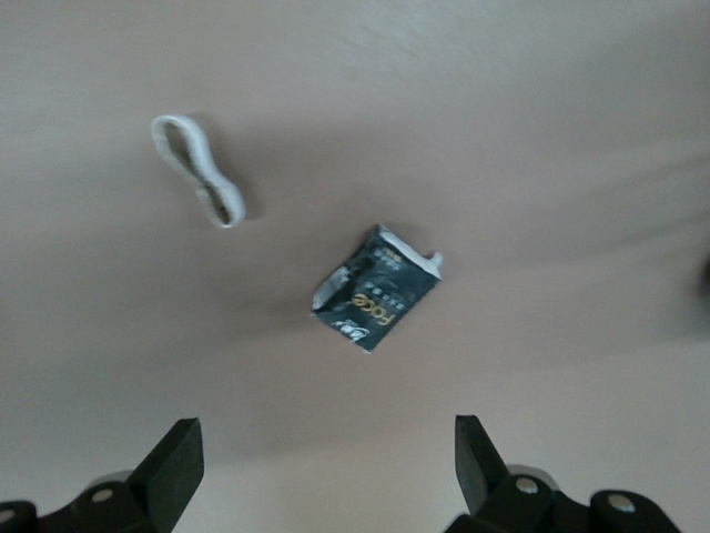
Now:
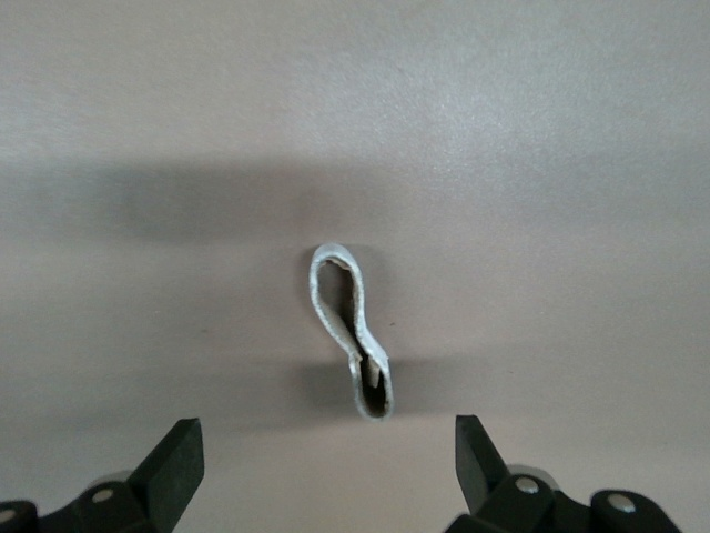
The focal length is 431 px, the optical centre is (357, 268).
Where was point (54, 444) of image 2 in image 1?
[55, 277]
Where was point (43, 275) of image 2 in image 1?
[14, 167]
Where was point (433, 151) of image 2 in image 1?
[221, 36]
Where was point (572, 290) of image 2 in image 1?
[347, 117]
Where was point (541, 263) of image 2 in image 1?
[319, 101]
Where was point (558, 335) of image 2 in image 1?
[347, 152]
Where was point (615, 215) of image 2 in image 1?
[359, 57]
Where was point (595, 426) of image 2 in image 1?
[394, 215]
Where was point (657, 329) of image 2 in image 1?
[417, 135]
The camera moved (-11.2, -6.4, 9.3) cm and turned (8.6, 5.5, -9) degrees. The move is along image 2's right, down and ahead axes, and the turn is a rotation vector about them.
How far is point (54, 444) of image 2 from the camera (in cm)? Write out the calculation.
In image 1: (55, 277)
Lens distortion: small
With the camera's turn undone = (55, 277) rotated by (-8.6, -5.5, 9) degrees = (-16, 290)
Parallax in y = 290 − 444 = -154 px
Pixels from centre = 290 − 268 = 22 px
Depth = (focal length × move down − pixels from centre × move ahead) / parallax = (431 × (-6.4) − 22 × 9.3) / (-154) = (-2758.4 − 204.6) / (-154) = -2963 / (-154) = 19.2 cm
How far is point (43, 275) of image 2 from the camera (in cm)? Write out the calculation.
In image 1: (14, 167)
Lens distortion: small
With the camera's turn undone = (14, 167) rotated by (-8.6, -5.5, 9) degrees = (-29, 170)
Parallax in y = 170 − 275 = -105 px
Pixels from centre = 170 − 268 = -98 px
Depth = (focal length × move down − pixels from centre × move ahead) / parallax = (431 × (-6.4) − (-98) × 9.3) / (-105) = (-2758.4 − (-911.4)) / (-105) = -1847 / (-105) = 17.6 cm
